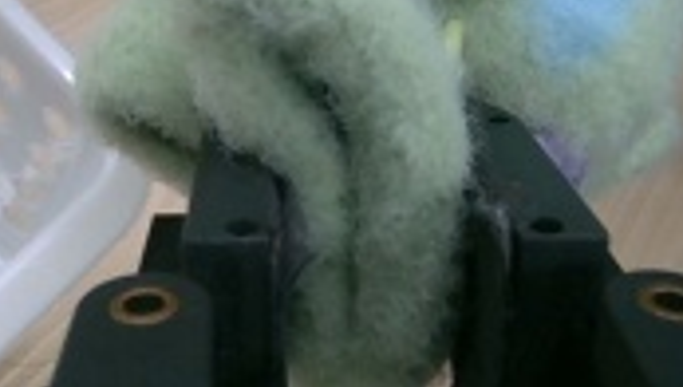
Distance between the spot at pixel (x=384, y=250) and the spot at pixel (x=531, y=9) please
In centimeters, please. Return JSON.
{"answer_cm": 3.3}
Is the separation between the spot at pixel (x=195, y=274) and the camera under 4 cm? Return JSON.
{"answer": false}
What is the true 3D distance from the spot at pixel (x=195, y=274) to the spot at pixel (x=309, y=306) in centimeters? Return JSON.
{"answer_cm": 2.0}
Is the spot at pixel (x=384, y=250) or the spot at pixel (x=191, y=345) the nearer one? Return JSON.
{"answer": "spot at pixel (x=191, y=345)"}
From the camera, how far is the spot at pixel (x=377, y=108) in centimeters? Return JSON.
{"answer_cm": 8.4}
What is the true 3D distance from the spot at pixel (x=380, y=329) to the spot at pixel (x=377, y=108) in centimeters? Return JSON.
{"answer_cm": 2.3}
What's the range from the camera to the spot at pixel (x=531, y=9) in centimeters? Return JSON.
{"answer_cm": 9.8}
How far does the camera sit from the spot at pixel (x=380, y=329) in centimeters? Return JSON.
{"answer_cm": 9.0}
